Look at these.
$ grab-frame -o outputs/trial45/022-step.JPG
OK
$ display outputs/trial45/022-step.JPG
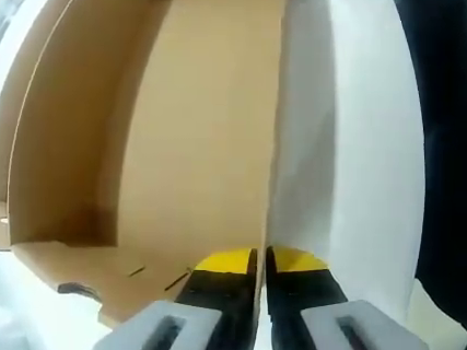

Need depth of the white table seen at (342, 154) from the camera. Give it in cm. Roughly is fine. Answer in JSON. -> {"result_cm": 14}
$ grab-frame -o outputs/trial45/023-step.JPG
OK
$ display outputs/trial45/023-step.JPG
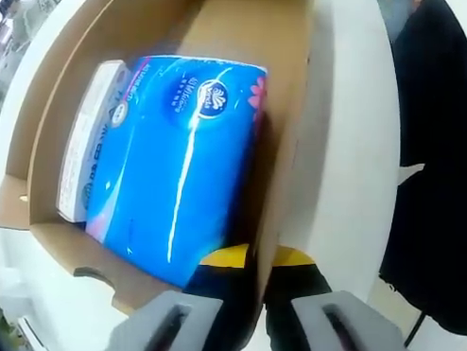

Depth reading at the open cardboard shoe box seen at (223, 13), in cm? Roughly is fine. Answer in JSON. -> {"result_cm": 17}
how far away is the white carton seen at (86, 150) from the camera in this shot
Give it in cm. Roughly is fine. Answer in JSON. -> {"result_cm": 11}
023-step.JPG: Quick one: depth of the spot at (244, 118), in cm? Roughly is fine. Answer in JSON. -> {"result_cm": 10}
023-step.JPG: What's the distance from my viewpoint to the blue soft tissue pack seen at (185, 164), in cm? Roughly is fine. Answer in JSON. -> {"result_cm": 10}
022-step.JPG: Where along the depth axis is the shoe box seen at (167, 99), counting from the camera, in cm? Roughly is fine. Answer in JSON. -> {"result_cm": 17}
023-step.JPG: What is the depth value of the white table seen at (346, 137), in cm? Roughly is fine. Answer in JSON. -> {"result_cm": 14}
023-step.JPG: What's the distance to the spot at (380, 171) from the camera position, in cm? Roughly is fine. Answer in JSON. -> {"result_cm": 14}
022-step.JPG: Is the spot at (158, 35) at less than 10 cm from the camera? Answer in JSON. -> {"result": false}
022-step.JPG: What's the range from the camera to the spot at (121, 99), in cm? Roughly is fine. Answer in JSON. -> {"result_cm": 18}
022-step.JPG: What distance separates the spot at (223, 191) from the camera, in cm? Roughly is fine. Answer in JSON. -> {"result_cm": 15}
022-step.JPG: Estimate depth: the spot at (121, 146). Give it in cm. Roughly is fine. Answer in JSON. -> {"result_cm": 18}
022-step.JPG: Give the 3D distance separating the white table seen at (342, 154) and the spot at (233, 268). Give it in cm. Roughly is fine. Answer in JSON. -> {"result_cm": 10}
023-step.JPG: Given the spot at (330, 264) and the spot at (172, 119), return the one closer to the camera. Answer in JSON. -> {"result": "spot at (172, 119)"}
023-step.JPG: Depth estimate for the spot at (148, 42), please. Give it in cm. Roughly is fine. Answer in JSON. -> {"result_cm": 15}
